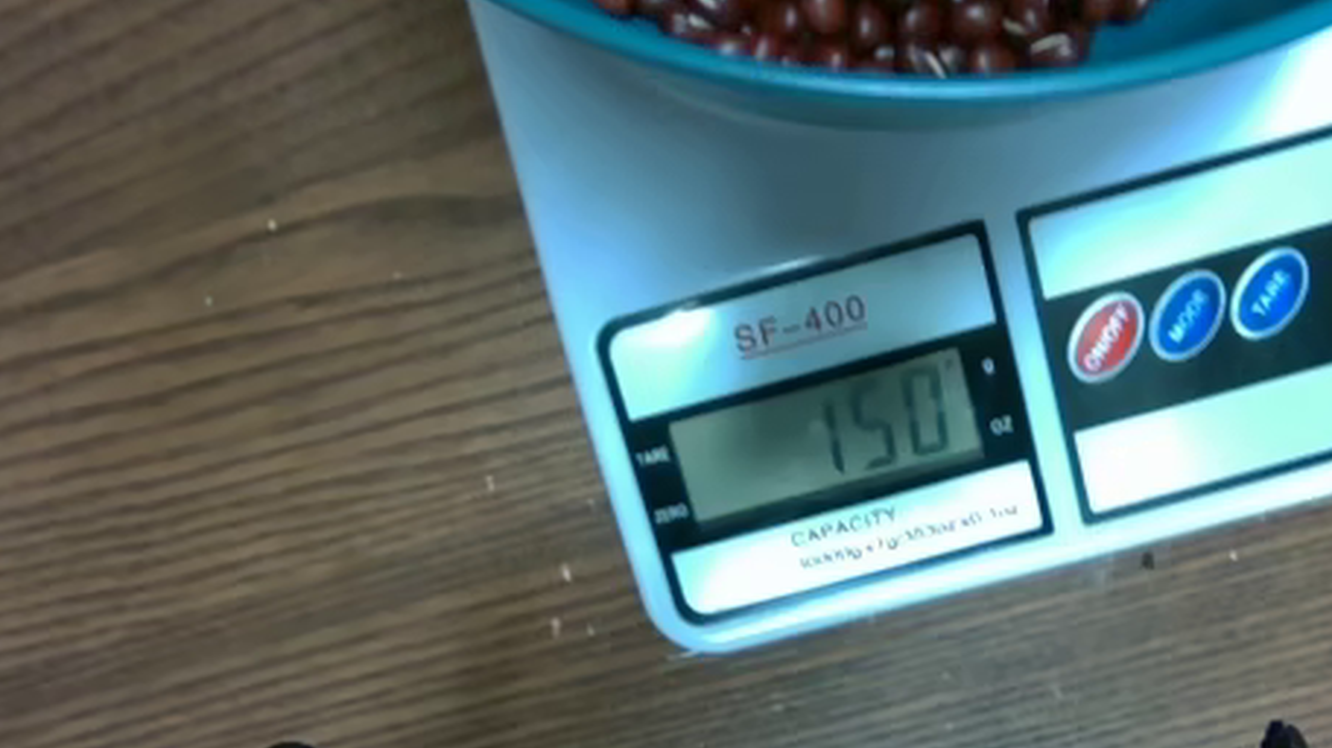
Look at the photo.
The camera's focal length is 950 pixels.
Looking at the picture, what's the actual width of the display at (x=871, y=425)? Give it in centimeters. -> 1.8
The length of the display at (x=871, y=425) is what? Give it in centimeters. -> 5.1
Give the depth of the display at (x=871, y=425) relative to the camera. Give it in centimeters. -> 16.4
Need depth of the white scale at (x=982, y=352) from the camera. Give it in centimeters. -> 16.3
